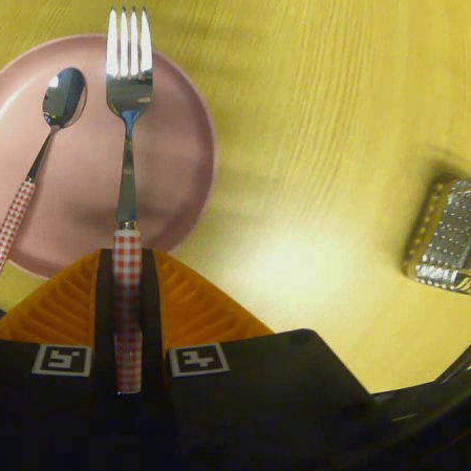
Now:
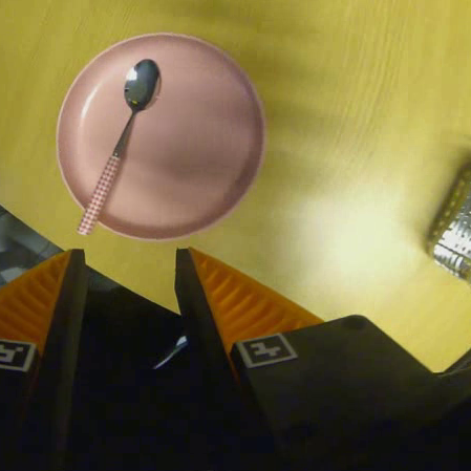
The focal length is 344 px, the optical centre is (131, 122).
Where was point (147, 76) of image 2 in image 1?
[70, 87]
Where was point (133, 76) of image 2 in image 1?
[55, 86]
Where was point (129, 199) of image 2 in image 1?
[46, 233]
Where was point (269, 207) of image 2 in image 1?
[219, 237]
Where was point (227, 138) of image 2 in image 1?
[168, 158]
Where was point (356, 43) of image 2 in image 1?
[311, 52]
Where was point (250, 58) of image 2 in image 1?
[192, 67]
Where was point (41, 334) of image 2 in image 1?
on the gripper
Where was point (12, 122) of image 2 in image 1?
out of view
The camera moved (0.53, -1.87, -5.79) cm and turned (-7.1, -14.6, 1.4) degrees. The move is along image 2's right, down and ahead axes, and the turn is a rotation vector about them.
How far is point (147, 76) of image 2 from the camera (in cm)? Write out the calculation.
Same point in image 1: (70, 87)
Lens distortion: too large to triangulate
Depth: about 34.4 cm
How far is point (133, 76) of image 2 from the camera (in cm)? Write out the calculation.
Same point in image 1: (55, 86)
Lens distortion: too large to triangulate
Depth: about 35.2 cm
